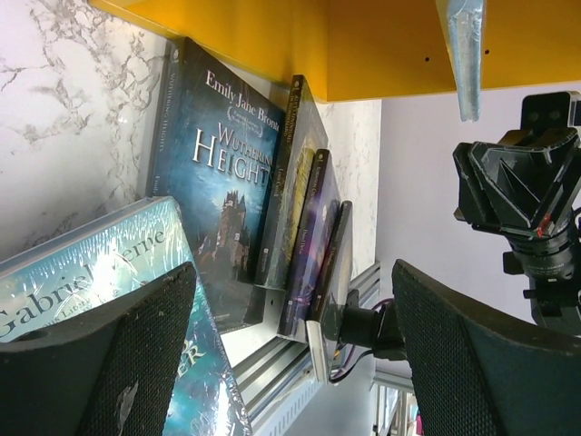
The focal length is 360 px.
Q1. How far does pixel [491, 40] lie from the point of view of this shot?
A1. about 39.1 cm

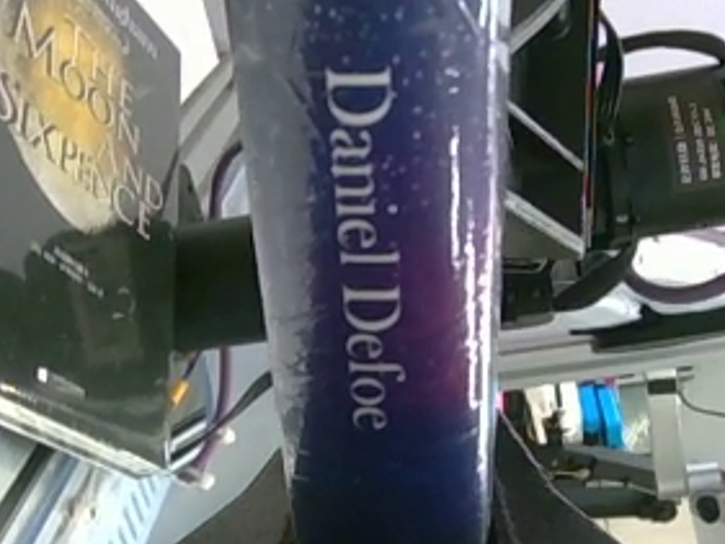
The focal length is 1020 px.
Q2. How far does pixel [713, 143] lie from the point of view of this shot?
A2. about 32.3 cm

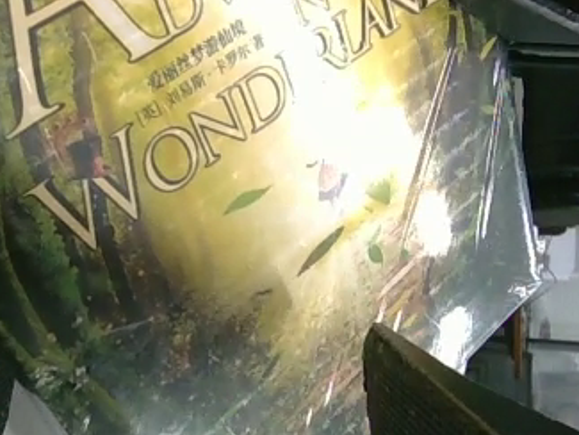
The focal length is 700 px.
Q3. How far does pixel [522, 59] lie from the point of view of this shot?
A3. about 20.7 cm

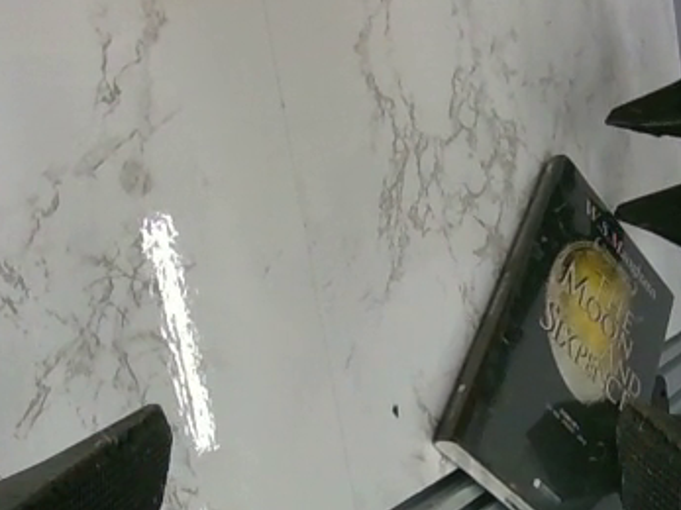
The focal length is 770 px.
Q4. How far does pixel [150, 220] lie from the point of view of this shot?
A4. about 28.9 cm

